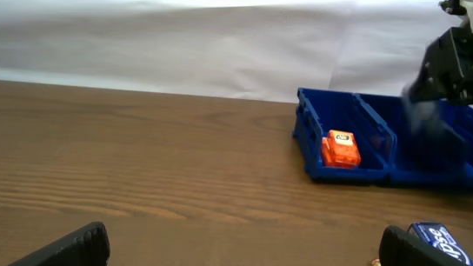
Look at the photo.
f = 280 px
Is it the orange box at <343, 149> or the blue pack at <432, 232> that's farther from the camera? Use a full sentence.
Between the orange box at <343, 149> and the blue pack at <432, 232>, the more distant from the lens is the orange box.
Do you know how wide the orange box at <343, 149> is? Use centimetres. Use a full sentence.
For the orange box at <343, 149>, the width is 4.0 cm.
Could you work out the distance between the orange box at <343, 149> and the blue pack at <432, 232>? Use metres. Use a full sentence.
The distance separating the orange box at <343, 149> and the blue pack at <432, 232> is roughly 0.141 m.
